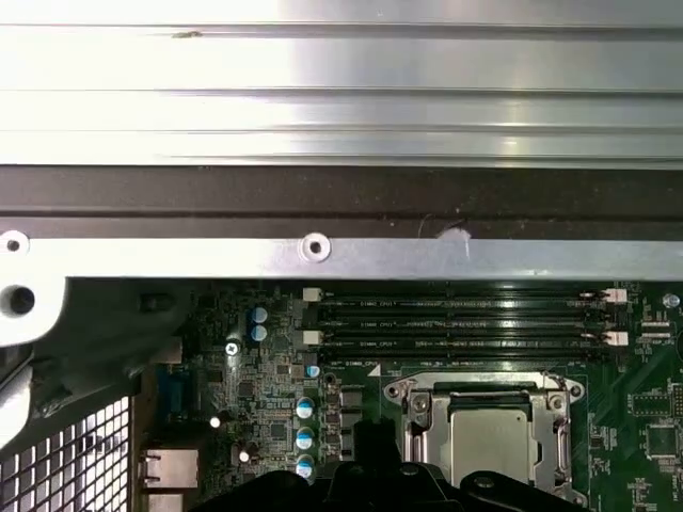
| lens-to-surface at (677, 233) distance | 3 in |
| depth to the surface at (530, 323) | 9 in |
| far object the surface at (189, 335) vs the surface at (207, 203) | the surface at (189, 335) |
